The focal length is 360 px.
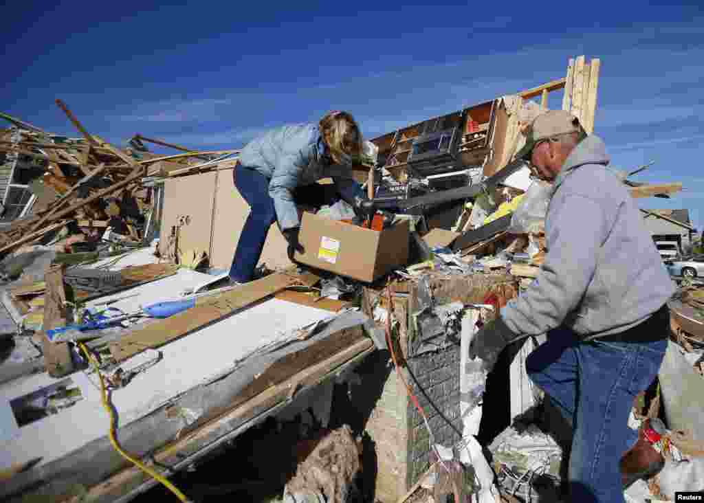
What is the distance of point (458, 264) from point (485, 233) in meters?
1.14

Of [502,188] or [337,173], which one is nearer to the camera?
[337,173]

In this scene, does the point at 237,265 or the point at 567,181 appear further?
the point at 237,265

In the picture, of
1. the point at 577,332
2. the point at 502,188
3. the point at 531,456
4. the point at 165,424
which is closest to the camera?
the point at 165,424

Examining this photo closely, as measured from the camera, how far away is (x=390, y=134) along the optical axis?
1091 centimetres

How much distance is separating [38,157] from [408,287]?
8.43 metres

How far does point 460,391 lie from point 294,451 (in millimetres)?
1493

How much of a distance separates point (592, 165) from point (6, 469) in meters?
2.40

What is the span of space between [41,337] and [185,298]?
2.85 ft

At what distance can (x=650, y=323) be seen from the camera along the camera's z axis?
161cm

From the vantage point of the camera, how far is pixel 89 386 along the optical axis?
5.34ft

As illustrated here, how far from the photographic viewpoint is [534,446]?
2883 mm

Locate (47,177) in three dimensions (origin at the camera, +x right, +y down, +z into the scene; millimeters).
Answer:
(-6152, -1494, 7312)

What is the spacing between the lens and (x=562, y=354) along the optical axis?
191 centimetres

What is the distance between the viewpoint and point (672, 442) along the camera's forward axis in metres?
2.78

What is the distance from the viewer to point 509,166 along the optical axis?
5.35 metres

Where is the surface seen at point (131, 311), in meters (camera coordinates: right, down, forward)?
(-1.57, 0.43, 2.58)

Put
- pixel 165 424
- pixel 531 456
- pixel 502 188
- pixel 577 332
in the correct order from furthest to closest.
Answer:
pixel 502 188
pixel 531 456
pixel 577 332
pixel 165 424

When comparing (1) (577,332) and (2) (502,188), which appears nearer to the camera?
(1) (577,332)

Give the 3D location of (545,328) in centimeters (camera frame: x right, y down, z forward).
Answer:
(84, 34, 158)

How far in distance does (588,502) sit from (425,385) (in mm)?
1129

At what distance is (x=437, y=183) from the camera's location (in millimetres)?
8688

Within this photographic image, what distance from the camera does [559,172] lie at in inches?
67.3
